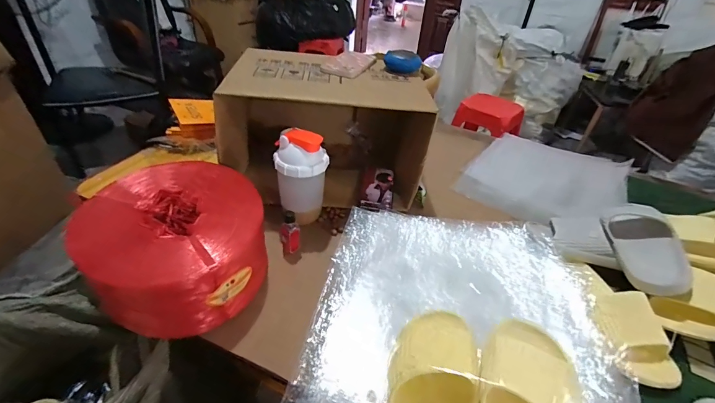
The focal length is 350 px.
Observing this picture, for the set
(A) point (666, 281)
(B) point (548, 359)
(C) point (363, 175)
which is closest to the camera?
(B) point (548, 359)

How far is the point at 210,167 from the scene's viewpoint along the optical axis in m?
0.595

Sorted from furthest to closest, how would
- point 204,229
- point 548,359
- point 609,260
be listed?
point 609,260, point 204,229, point 548,359

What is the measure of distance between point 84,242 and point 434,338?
50.7 cm

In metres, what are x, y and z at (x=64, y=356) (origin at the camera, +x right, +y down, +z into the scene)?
(-0.550, 0.290, 0.650)

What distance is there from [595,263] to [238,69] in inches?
31.47

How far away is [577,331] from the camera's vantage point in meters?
0.516

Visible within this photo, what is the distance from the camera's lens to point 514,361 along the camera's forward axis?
0.387 metres

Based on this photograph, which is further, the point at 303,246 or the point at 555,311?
the point at 303,246

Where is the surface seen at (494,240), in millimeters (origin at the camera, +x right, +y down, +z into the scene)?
(261, 75, 662)

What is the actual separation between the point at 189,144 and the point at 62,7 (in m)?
1.971

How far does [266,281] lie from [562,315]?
1.569 ft

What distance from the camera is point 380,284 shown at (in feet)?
1.858

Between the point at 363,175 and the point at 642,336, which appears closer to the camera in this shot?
the point at 642,336

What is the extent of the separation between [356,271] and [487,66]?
2301 mm

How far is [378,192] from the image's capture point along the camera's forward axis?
2.609 ft

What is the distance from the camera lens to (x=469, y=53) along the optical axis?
8.566 ft

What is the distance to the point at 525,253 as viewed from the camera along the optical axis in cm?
63.6

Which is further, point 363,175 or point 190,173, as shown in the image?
point 363,175

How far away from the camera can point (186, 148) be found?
0.874 meters

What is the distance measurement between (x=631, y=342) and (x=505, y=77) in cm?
231.9

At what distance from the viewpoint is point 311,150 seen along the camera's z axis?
2.026 feet

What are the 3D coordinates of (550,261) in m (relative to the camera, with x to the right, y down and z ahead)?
(0.344, 0.108, 0.618)
